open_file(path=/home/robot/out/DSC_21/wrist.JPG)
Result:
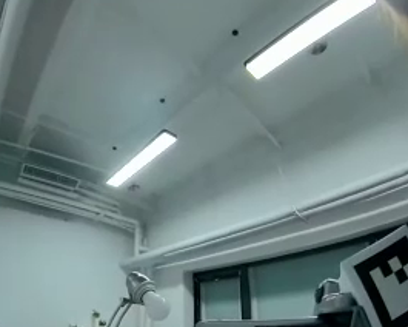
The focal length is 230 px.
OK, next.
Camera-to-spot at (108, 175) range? 12.5 feet
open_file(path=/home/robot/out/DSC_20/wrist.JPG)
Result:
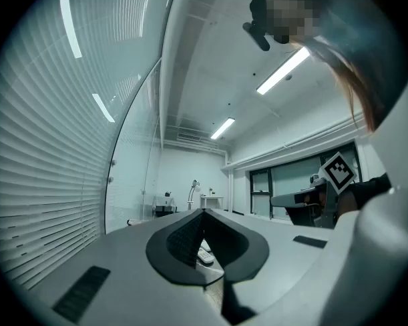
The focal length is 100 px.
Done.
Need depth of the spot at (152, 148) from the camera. 5.7 feet
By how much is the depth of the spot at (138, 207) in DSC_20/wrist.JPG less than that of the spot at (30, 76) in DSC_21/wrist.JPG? 3.3 feet
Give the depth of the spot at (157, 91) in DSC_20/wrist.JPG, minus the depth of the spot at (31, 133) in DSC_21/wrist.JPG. -4.8 feet
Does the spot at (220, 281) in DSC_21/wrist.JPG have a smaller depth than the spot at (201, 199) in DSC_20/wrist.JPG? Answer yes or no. yes
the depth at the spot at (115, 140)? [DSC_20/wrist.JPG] 1.5 feet
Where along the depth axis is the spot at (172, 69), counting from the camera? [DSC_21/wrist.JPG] 8.7 feet
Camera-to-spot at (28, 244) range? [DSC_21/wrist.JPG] 8.7 feet
